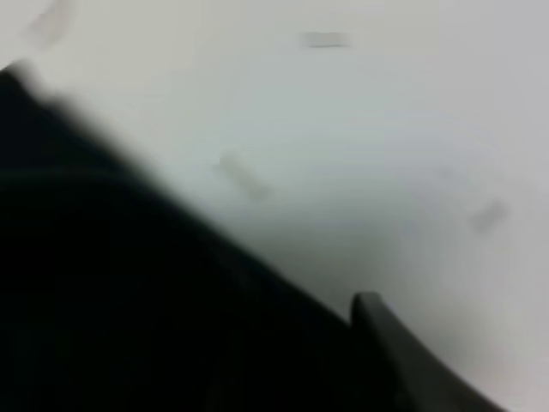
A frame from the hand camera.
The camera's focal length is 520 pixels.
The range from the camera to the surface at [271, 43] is 286 mm.
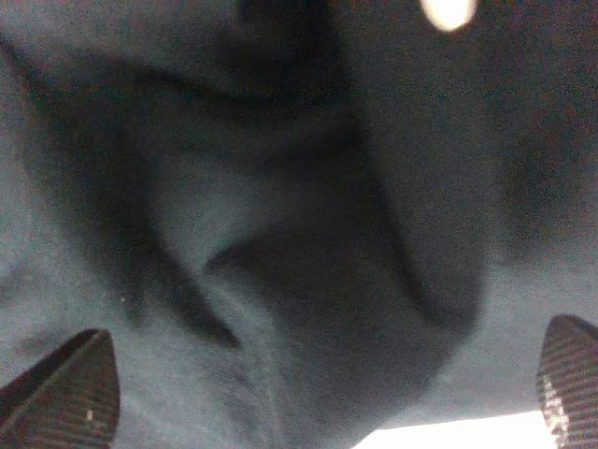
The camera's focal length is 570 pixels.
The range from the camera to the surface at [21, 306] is 163 mm.
